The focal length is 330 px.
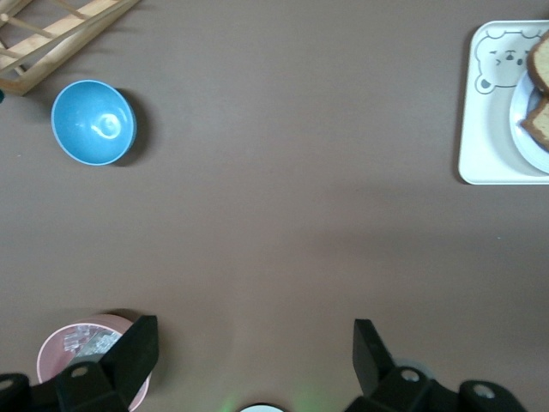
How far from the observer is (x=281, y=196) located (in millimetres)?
607

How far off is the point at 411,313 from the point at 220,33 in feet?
2.033

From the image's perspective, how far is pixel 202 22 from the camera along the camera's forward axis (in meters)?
0.553

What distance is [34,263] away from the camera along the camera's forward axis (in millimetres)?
640

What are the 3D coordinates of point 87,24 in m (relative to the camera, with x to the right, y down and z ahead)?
(-0.302, -0.296, 0.526)

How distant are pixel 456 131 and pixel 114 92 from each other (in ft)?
1.913

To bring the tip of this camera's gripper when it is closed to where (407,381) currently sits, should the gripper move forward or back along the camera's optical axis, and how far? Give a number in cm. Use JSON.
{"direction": "back", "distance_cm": 6.3}

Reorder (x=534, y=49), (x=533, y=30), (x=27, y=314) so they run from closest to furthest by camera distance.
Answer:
(x=534, y=49) < (x=533, y=30) < (x=27, y=314)

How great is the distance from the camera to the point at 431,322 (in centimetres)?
64.7

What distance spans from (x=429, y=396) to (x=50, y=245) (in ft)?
2.359

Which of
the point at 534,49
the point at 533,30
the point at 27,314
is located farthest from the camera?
the point at 27,314

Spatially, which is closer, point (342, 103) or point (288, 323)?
point (342, 103)

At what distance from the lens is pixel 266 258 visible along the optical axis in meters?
0.629

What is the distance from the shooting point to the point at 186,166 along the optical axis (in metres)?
0.600

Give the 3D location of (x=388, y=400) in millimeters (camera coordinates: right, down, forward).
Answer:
(30, 52, 90)

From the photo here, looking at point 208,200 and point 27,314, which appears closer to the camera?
point 208,200

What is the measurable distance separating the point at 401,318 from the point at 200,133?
1.698 ft

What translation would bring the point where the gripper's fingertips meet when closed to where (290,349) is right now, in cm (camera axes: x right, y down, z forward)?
(3.7, 21.8, 50.0)

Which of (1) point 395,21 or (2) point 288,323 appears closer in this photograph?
(1) point 395,21

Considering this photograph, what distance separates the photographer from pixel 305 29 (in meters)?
0.553

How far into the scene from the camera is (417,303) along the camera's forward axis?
64.1 cm

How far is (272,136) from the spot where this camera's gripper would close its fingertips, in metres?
0.464

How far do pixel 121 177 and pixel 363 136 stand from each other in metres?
0.442

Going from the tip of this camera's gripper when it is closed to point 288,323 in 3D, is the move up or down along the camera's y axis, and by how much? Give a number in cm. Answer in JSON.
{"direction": "down", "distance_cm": 16.1}

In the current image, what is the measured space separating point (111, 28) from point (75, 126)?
0.579ft

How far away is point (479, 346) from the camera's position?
655 millimetres

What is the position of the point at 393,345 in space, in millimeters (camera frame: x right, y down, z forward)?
(231, 270, 658)
